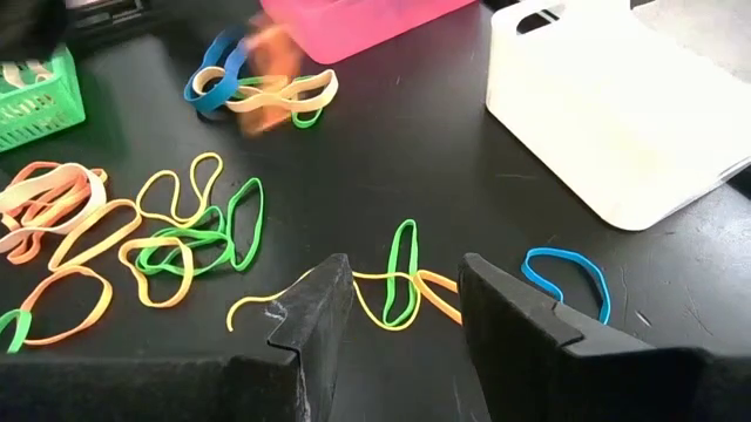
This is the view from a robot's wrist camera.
need to line up on the bright green basket at (40, 106), how much each way
318 millimetres left; 21 millimetres up
Check the distance from my fingertips to the strap at (72, 270).
about 297 millimetres
how far in front of the tool tip is the bright green basket at (40, 106), along the approach
about 262 millimetres
